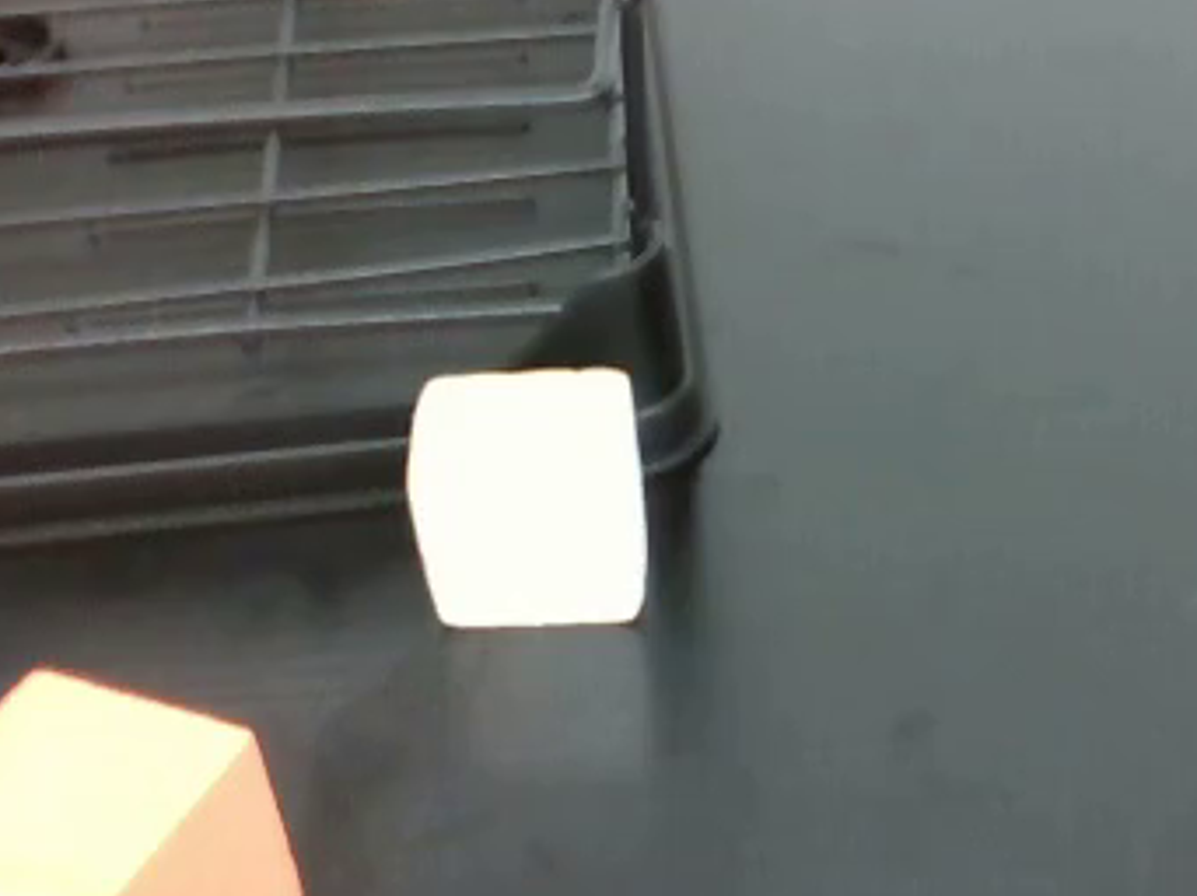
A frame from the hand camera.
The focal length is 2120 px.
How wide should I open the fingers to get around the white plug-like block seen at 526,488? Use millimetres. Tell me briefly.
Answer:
Best guess: 40mm.
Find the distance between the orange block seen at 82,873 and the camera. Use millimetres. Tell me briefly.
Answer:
292mm from the camera.
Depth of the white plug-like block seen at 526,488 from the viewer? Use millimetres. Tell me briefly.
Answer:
It's roughly 368mm from the lens.
